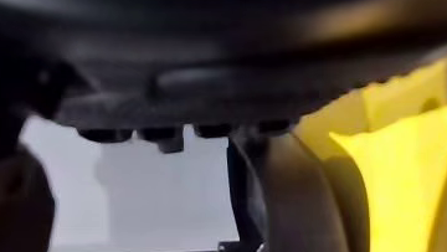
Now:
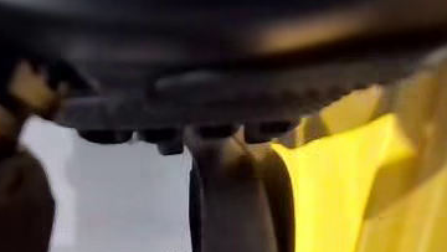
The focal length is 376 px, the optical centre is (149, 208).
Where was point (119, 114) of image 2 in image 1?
on the gripper
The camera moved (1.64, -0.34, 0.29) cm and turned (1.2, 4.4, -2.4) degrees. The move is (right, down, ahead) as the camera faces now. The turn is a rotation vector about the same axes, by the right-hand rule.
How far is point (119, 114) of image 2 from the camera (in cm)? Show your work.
In image 1: it moves with the camera, so can't triangulate
Depth ~ 6.5 cm
